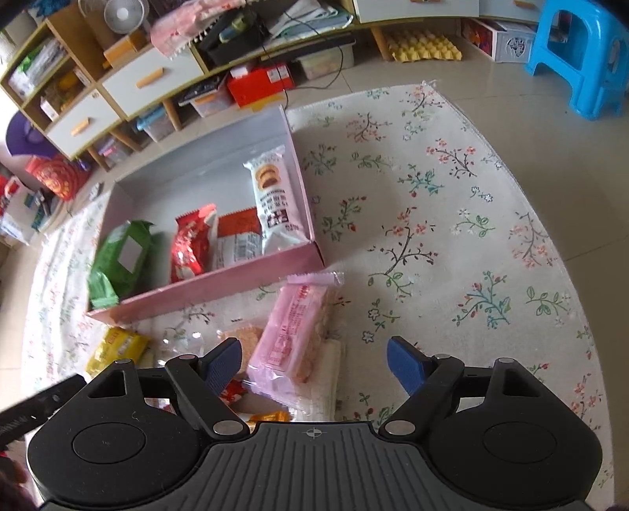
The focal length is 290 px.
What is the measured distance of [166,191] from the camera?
34.0 cm

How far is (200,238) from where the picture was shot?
0.255 metres

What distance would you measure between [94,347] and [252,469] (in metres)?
0.342

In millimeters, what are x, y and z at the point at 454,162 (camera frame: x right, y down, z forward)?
(139, -109, 256)

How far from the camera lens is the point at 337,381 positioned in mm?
196

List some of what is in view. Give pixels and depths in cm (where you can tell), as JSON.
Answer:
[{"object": "green pack", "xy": [116, 261], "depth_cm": 23.7}, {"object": "blue stool", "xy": [578, 51]}, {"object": "orange-and-silver pack", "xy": [238, 239], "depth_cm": 26.0}, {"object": "pink wafer pack", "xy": [295, 337], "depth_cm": 19.0}, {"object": "clear-wrapped cracker pack", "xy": [244, 337]}, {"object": "pink box", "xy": [220, 289], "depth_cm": 24.0}]

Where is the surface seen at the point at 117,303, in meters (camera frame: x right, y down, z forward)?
(-0.183, 0.029, 0.227)

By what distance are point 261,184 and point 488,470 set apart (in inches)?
10.59

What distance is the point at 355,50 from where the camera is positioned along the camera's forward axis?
0.912 metres

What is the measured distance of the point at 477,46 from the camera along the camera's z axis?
2.721 feet

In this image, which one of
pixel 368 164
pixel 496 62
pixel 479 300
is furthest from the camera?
pixel 496 62

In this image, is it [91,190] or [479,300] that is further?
[91,190]

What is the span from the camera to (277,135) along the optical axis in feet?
1.068

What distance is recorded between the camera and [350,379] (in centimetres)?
20.1

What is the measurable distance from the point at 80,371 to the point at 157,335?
0.149m

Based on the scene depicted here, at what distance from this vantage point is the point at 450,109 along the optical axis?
288mm

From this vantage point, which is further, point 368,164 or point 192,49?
point 192,49

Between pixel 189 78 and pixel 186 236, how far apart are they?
2.940ft
